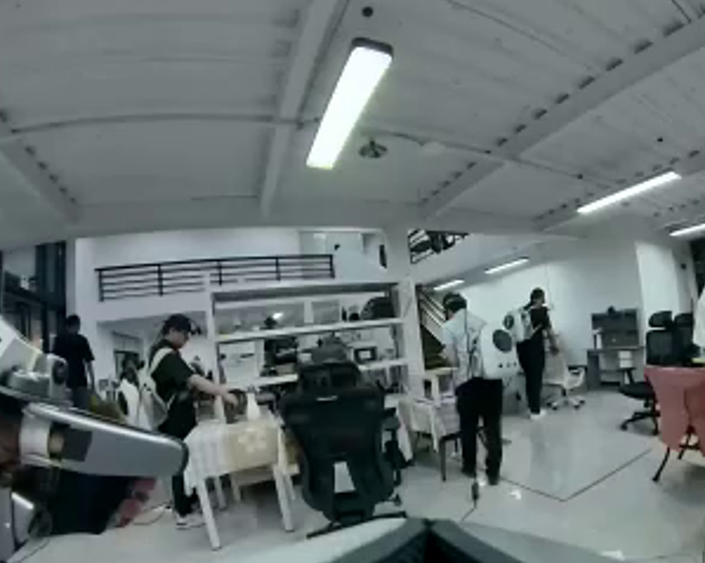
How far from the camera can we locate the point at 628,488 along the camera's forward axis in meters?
1.686

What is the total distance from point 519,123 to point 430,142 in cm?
92.8

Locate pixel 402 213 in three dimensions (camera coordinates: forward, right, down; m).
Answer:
(4.438, 0.596, -0.857)

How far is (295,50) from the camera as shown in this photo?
73.38 inches

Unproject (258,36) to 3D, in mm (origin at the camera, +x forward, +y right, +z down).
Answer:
(1937, -573, -1406)

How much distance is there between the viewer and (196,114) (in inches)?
98.42

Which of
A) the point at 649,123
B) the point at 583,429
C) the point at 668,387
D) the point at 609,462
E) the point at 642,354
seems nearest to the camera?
the point at 668,387

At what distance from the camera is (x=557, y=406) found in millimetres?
4324

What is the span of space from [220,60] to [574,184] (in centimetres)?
402.7

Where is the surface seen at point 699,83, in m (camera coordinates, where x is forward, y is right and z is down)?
(1.950, 2.631, -1.785)

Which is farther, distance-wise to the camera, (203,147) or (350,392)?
(203,147)

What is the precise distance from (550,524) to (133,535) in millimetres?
3039

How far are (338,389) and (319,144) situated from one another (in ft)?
5.466

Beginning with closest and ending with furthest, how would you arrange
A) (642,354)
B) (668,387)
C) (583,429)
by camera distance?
1. (668,387)
2. (583,429)
3. (642,354)

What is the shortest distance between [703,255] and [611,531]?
5273 millimetres

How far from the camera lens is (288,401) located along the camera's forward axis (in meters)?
1.698

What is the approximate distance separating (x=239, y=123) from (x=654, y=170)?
14.661 ft

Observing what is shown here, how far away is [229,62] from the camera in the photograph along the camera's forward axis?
2.102m

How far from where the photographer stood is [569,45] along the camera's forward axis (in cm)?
193.5

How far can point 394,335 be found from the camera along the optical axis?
4.117 m

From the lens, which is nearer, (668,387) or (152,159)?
(668,387)

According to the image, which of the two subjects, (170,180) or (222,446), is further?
(170,180)

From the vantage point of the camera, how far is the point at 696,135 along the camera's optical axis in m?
2.581
